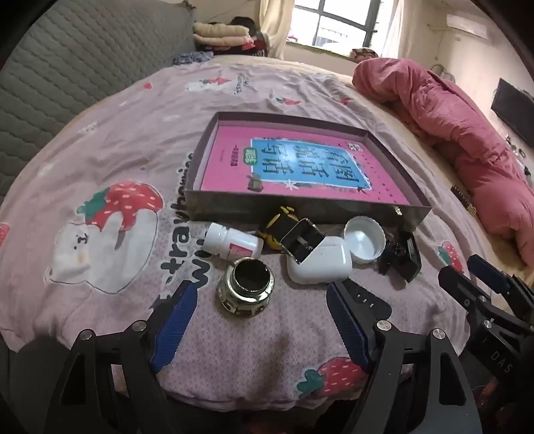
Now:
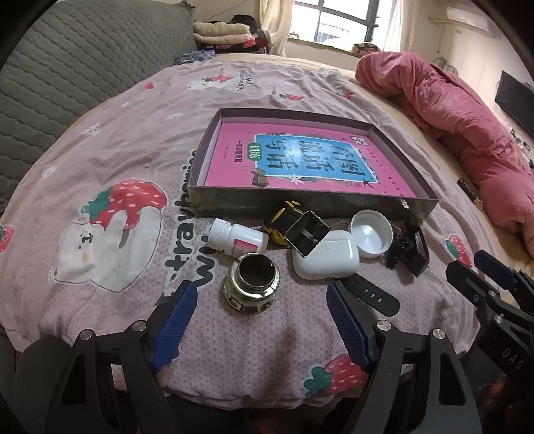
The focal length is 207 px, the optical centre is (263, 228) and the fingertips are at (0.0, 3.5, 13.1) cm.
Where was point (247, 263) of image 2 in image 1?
[242, 268]
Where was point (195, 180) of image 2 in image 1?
[191, 183]
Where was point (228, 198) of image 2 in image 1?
[223, 202]
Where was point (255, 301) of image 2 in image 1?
[250, 305]
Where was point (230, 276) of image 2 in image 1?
[225, 280]
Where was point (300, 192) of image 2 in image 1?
[294, 198]
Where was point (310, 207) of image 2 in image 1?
[304, 212]
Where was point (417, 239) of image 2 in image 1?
[410, 245]
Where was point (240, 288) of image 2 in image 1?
[235, 292]
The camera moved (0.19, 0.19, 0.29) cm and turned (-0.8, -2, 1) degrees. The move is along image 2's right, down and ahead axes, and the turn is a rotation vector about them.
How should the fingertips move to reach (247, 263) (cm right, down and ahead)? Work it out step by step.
Same point in image 1: (242, 268)
Lens distortion: small
Corrected for the turn = (242, 268) rotated by (0.8, 2, -1) degrees = (250, 265)
Disparity in x = 250 - 247 = 3 px, too small to triangulate
Depth: about 14.3 cm
Right of the camera = (x - centre x) * depth / focal length = (247 - 263) * 14.3 / 207 = -1.1 cm
Down from the camera = (y - centre y) * depth / focal length = (263 - 228) * 14.3 / 207 = 2.4 cm
From the fingertips = (right, down, depth) - fingertips = (-1.1, 2.4, 14.3) - (0.0, 3.5, 13.1) = (-1.1, -1.1, 1.2) cm
Is that point where the fingertips would close? maybe
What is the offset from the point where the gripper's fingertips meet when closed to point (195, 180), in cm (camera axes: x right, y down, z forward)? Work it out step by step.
Same point in image 1: (191, 183)
Lens distortion: small
Corrected for the turn = (191, 183) rotated by (0.8, 2, -1) degrees = (198, 182)
Disparity in x = 198 - 195 = 3 px, too small to triangulate
Depth: about 19.5 cm
Right of the camera: about -6.8 cm
Down from the camera: about -4.9 cm
From the fingertips = (right, down, depth) - fingertips = (-6.8, -4.9, 19.5) - (0.0, 3.5, 13.1) = (-6.8, -8.4, 6.4) cm
Is that point where the fingertips would close? no
